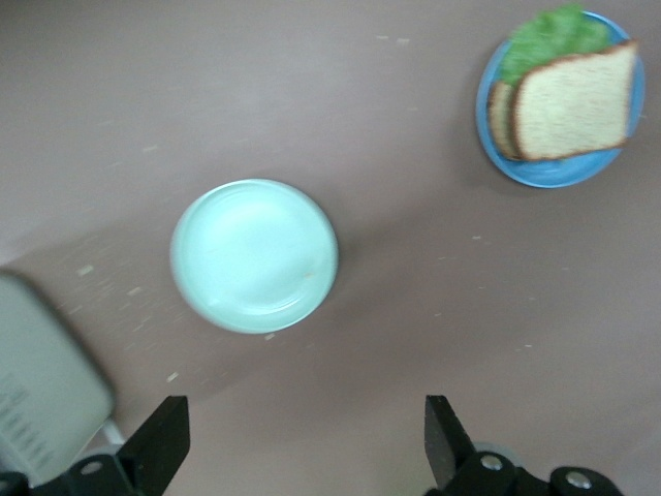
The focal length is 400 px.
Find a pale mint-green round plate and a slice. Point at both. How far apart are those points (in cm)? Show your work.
Pale mint-green round plate: pixel (253, 252), depth ≈ 51.7 cm
Slice: pixel (570, 103), depth ≈ 44.9 cm
Gap across the image ≈ 40.8 cm
Depth gap = 51.7 − 44.9 = 6.8 cm
Total distance = √(gap across the image² + depth gap²) = √(40.8² + 6.8²) = 41.4 cm
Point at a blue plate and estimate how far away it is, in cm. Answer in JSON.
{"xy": [568, 171], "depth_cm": 50.4}
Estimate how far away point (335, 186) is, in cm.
50.5
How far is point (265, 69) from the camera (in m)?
0.463
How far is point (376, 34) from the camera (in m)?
0.461
